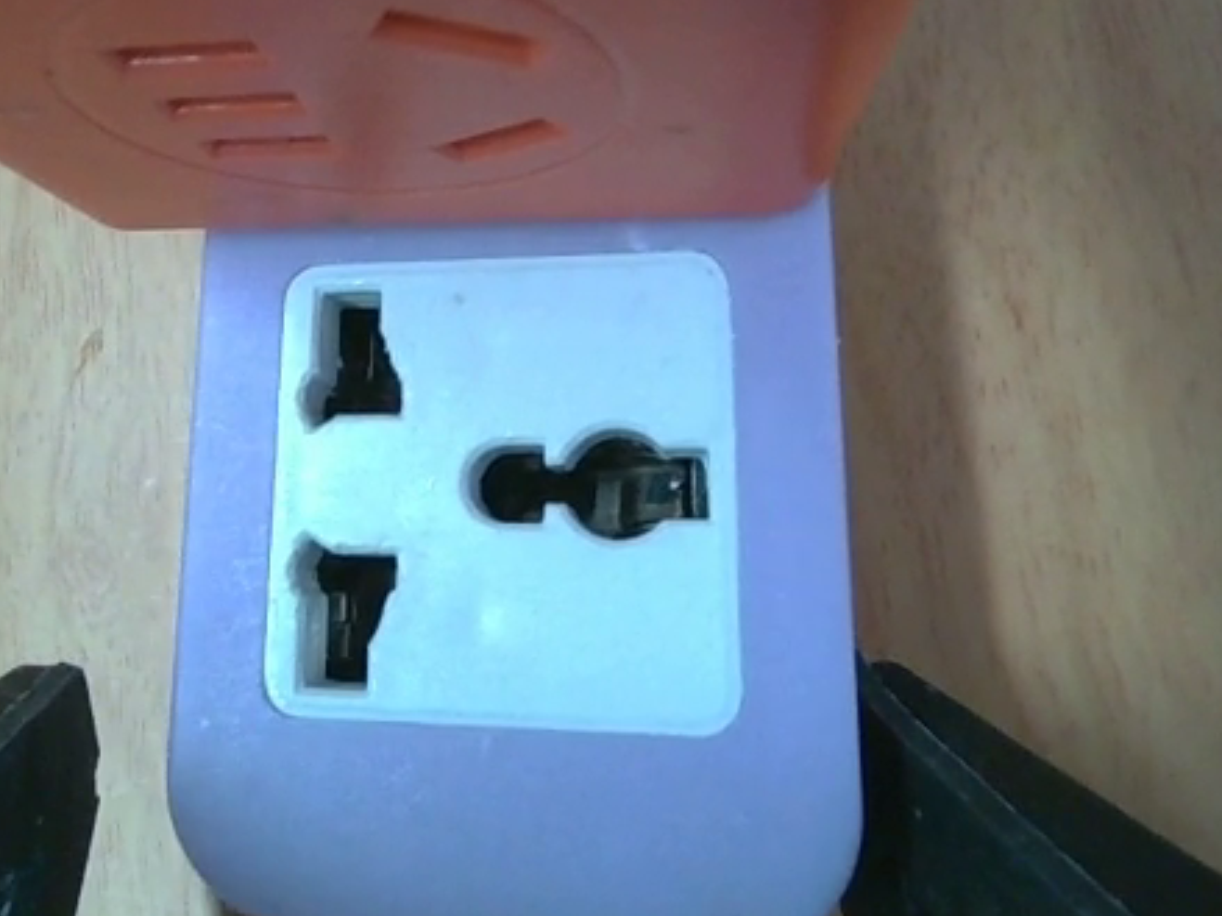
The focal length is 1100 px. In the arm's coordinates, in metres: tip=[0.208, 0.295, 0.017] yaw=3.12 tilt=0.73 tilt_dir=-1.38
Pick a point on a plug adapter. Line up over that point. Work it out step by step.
Plug adapter: at (516, 686)
Where the gripper would land: (455, 725)
Error right in the picture: about 0.009 m
Error up in the picture: about 0.004 m
Picture right, in the arm's axes = (cos(yaw), sin(yaw)) = (cos(3.12), sin(3.12)) = (-1.000, 0.022)
Picture up, in the arm's axes = (-sin(yaw), cos(yaw)) = (-0.022, -1.000)
Move = error right * picture right + error up * picture up = 0.009 * (-1.000, 0.022) + 0.004 * (-0.022, -1.000) = (-0.009, -0.004) m
New position = tip + move = (0.208, 0.295) + (-0.009, -0.004) = (0.199, 0.291) m
Length of the move = sqrt((-0.009)^2 + (-0.004)^2) = 0.010 m
Already lined up (within 0.02 m)? 0.010 < 0.02, so yes
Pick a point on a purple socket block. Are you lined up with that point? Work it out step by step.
Purple socket block: at (683, 847)
Where the gripper would land: (455, 725)
Error right in the picture: about 0.019 m
Error up in the picture: about -0.006 m
Picture right, in the arm's axes = (cos(yaw), sin(yaw)) = (cos(3.12), sin(3.12)) = (-1.000, 0.022)
Picture up, in the arm's axes = (-sin(yaw), cos(yaw)) = (-0.022, -1.000)
Move = error right * picture right + error up * picture up = 0.019 * (-1.000, 0.022) + (-0.006) * (-0.022, -1.000) = (-0.019, 0.006) m
New position = tip + move = (0.208, 0.295) + (-0.019, 0.006) = (0.189, 0.301) m
Length of the move = sqrt((-0.019)^2 + 0.006^2) = 0.01992 m
Lined up (within 0.02 m)? 0.01992 < 0.02, so yes
